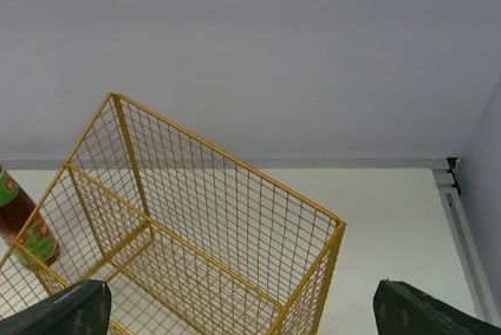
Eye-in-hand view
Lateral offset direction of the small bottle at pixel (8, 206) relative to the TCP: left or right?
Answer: Left, as far as I can tell.
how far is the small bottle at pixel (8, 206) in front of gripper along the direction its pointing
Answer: Approx. 264 mm.
